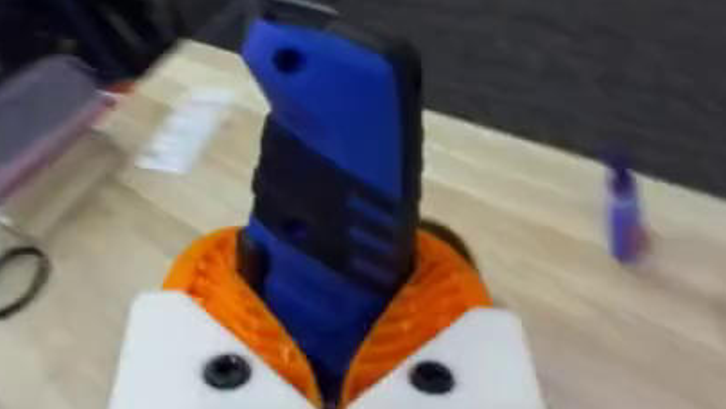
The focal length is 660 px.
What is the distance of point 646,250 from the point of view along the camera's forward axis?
572 mm

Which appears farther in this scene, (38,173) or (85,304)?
(38,173)

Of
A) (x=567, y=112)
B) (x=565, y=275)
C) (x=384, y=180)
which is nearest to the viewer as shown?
(x=384, y=180)

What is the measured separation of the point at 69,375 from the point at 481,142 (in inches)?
19.58

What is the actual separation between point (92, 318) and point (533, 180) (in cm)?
49.1

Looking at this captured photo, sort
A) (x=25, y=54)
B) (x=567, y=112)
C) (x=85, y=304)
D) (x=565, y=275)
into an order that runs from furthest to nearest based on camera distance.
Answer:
1. (x=25, y=54)
2. (x=567, y=112)
3. (x=85, y=304)
4. (x=565, y=275)

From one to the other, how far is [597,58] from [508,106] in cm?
32.1

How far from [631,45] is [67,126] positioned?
1.808 metres

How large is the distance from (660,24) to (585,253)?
1.830 m

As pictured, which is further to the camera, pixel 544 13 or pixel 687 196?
pixel 544 13

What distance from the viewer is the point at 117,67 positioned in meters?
2.439

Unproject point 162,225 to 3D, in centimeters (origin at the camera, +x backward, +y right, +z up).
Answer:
(-78.0, -24.4, -2.5)

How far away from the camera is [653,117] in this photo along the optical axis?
74.92 inches

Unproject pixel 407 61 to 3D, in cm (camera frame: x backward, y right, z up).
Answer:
(-16.4, 1.1, 3.6)

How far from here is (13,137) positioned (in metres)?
0.812

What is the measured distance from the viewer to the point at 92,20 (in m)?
2.306

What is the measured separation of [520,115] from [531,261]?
1539mm

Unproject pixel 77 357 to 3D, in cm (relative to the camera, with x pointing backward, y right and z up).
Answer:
(-67.4, -30.1, -16.2)

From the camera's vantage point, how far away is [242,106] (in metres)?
0.898

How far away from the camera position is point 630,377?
50.4cm

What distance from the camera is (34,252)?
81.0 centimetres

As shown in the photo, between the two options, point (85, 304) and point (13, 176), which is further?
point (13, 176)

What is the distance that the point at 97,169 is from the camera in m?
0.881
